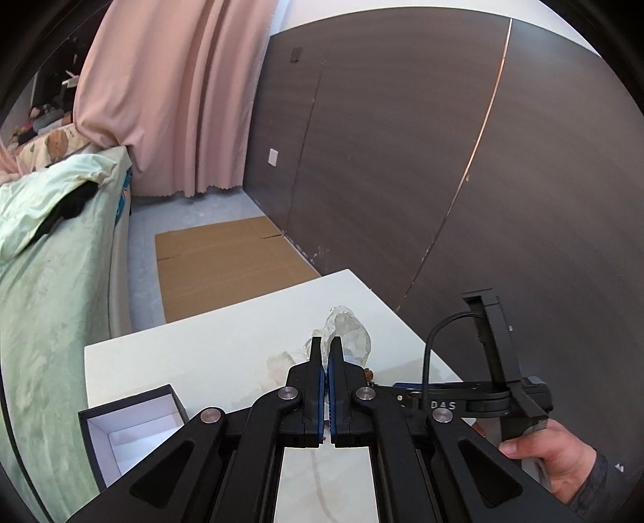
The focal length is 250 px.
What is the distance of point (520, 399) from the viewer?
12.5 centimetres

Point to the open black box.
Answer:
[133, 434]

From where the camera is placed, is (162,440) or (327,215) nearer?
(162,440)

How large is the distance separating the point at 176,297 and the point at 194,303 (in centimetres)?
8.4

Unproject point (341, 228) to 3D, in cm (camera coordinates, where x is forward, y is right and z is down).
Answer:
(95.4, 6.6, -20.0)

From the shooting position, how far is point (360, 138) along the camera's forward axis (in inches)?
29.87

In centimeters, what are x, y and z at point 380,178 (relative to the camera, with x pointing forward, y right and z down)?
(74.6, 18.4, -33.0)

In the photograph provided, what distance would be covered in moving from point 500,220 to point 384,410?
610mm

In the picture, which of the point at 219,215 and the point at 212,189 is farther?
the point at 212,189

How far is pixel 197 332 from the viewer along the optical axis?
10.88 inches

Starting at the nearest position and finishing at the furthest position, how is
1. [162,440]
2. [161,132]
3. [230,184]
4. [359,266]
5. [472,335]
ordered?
1. [162,440]
2. [472,335]
3. [359,266]
4. [161,132]
5. [230,184]

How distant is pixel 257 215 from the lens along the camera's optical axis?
1.45 meters

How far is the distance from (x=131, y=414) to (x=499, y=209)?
0.74 metres

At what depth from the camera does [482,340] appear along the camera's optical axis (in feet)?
0.56

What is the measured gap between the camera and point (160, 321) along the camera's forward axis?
73.8 centimetres

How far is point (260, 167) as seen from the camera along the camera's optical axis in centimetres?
138.8

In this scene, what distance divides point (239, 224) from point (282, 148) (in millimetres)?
485

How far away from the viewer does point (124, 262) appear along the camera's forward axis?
716 mm
